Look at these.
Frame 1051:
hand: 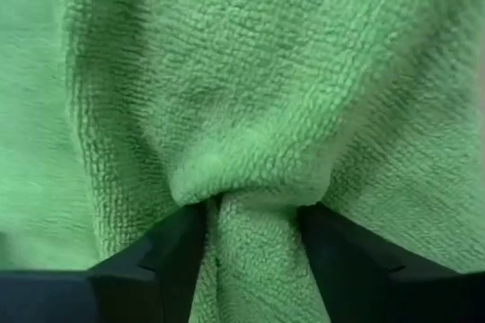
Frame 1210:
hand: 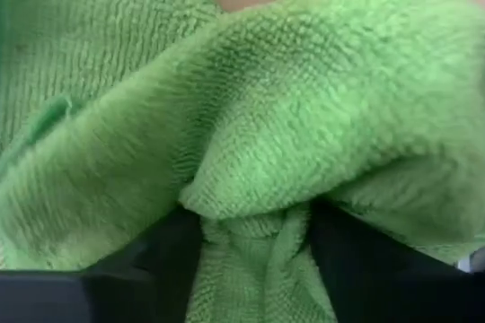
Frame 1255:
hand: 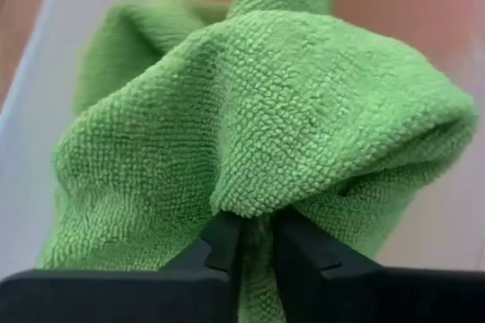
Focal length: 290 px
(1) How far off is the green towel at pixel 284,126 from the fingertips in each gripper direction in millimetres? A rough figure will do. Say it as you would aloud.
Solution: Three millimetres to the right / thirty-nine millimetres up / twenty-three millimetres back
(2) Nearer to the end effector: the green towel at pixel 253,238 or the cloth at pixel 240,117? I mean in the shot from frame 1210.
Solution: The green towel
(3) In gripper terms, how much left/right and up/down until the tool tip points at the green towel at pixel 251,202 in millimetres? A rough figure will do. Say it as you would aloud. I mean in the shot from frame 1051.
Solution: Three millimetres to the left / nine millimetres up
